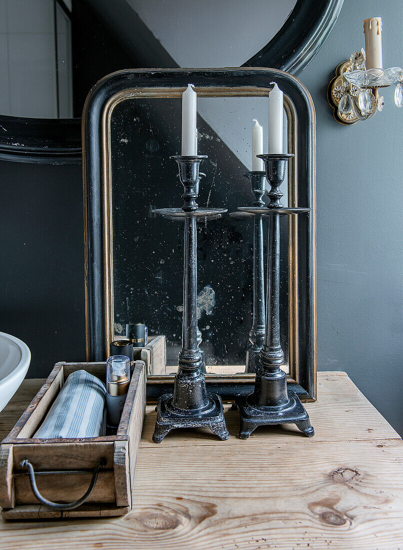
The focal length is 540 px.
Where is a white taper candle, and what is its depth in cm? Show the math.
Position in the image: (189, 122)
Endpoints: (189, 84), (189, 155)
Size in the image = 155 - 84 = 71 px
Actual size ≈ 9.1 cm
Depth = focal length * actual size / size in the image = 540 * 9.1 / 71 = 69.2 cm
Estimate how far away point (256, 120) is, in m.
0.815
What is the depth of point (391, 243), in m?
0.936
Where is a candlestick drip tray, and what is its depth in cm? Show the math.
Position in the image: (272, 210)
Endpoints: (238, 209), (310, 210)
Size in the image = sqrt((310 - 238)^2 + (210 - 209)^2) = 72 px
Actual size ≈ 9.6 cm
Depth = focal length * actual size / size in the image = 540 * 9.6 / 72 = 72.0 cm
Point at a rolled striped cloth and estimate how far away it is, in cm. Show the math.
Position in the image: (76, 409)
Endpoints: (53, 438), (100, 380)
Size in the image = sqrt((100 - 53)^2 + (438 - 380)^2) = 75 px
Actual size ≈ 9.2 cm
Depth = focal length * actual size / size in the image = 540 * 9.2 / 75 = 66.2 cm
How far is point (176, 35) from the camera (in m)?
0.858
